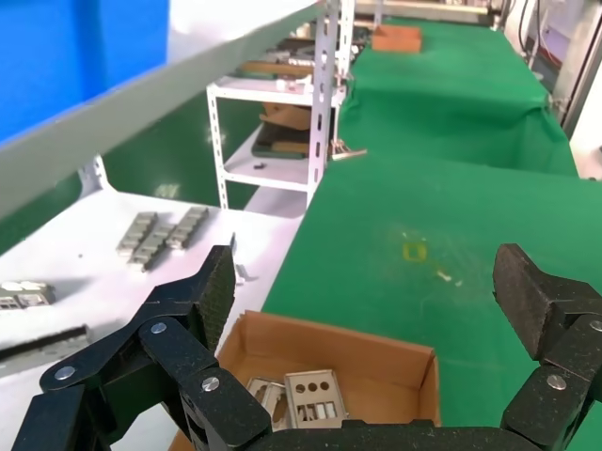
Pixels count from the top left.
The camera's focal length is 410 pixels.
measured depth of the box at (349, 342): 36.3 centimeters
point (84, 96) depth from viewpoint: 17.6 centimeters
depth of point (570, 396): 7.6 centimeters
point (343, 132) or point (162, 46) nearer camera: point (162, 46)
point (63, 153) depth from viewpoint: 16.8 centimeters
